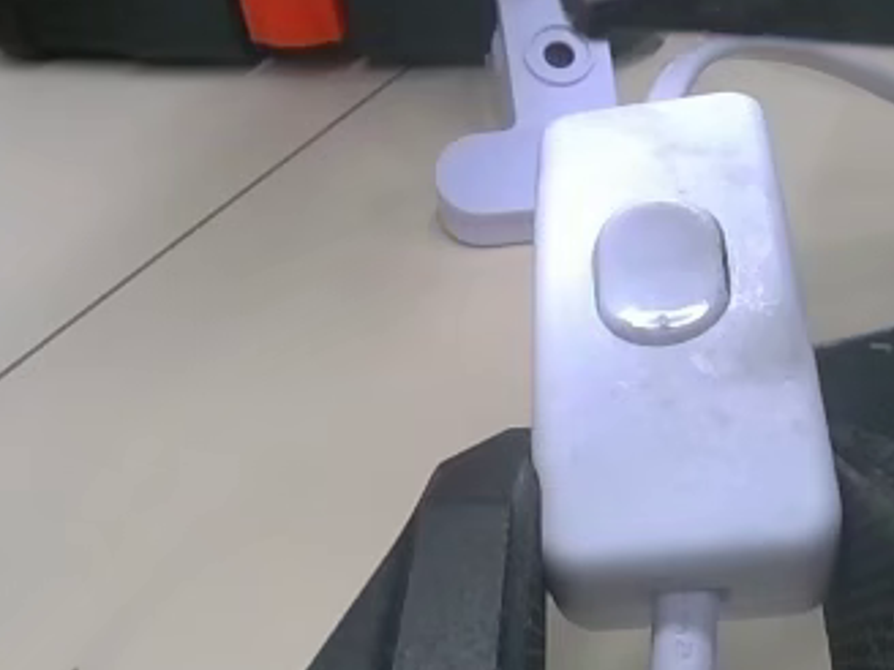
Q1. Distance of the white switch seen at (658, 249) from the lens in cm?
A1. 9.5

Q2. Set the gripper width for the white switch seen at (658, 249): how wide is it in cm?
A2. 1.1

